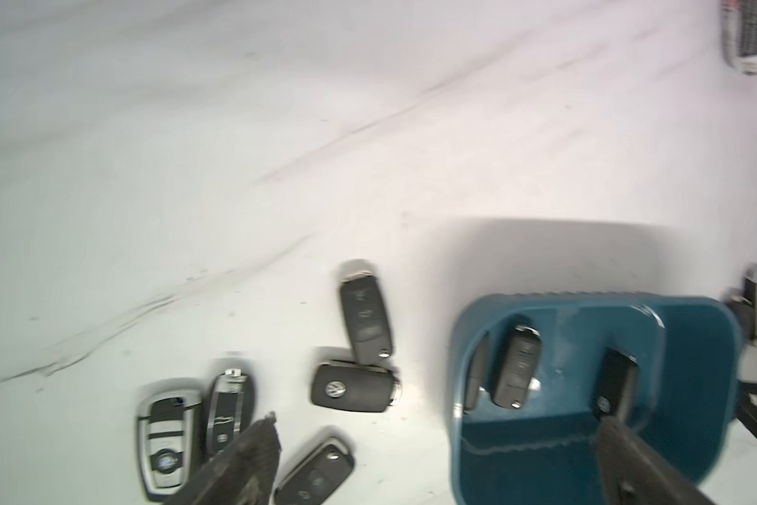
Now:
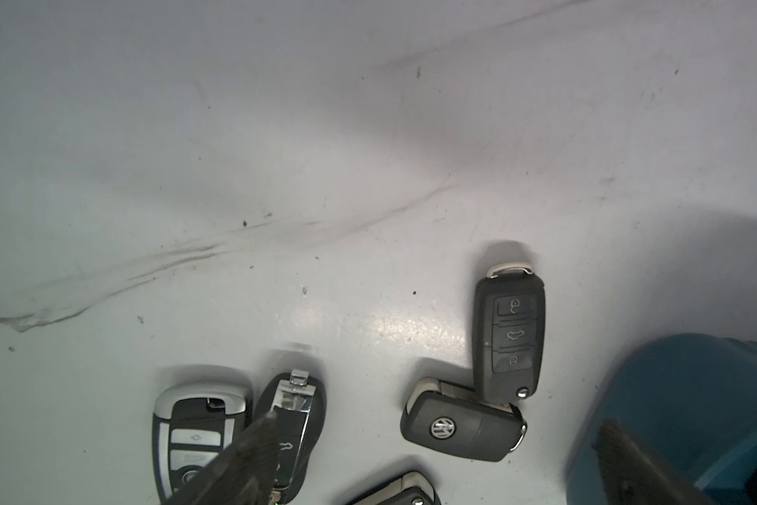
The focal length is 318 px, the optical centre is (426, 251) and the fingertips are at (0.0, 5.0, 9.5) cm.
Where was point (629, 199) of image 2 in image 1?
[422, 222]
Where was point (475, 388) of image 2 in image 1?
[356, 360]
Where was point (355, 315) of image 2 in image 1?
[266, 325]
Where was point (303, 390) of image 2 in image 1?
[237, 379]
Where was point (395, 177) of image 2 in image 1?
[275, 235]
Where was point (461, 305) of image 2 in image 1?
[334, 305]
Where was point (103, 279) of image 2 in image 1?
[101, 330]
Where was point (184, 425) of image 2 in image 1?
[157, 419]
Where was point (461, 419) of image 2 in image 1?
[347, 380]
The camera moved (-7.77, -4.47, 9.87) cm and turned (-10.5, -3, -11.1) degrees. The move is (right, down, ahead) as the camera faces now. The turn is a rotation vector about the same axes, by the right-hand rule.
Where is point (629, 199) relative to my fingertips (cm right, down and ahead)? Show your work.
Same point in image 1: (422, 222)
Lens distortion: small
With the camera's turn undone = (422, 222) rotated by (10.5, 3, 11.1) degrees = (450, 163)
Shift in x = 450 - 629 = -179 px
Pixels from centre = 450 - 426 = 24 px
Depth = (focal length · move right - pixels from centre · move ahead) / shift = (318 · (-7.77) - 24 · 9.87) / (-179) = (-2470.86 - 236.88) / (-179) = -2707.74 / (-179) = 15.1 cm
Right of the camera ≈ 9.7 cm
Down from the camera ≈ -2.3 cm
From the fingertips = (right, down, depth) - fingertips = (9.7, -2.3, 15.1) - (0.0, 5.0, 9.5) = (9.7, -7.3, 5.6) cm
Is that point where the fingertips would close? no
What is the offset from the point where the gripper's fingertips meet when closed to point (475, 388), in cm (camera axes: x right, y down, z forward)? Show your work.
Same point in image 1: (356, 360)
Lens distortion: small
With the camera's turn undone = (356, 360) rotated by (10.5, 3, 11.1) degrees = (362, 285)
Shift in x = 362 - 475 = -113 px
Pixels from centre = 362 - 426 = -64 px
Depth = (focal length · move right - pixels from centre · move ahead) / shift = (318 · (-7.77) - (-64) · 9.87) / (-113) = (-2470.86 - (-631.68)) / (-113) = -1839.18 / (-113) = 16.3 cm
Right of the camera ≈ 2.5 cm
Down from the camera ≈ 6.6 cm
From the fingertips = (right, down, depth) - fingertips = (2.5, 6.6, 16.3) - (0.0, 5.0, 9.5) = (2.5, 1.6, 6.8) cm
Is that point where the fingertips would close? no
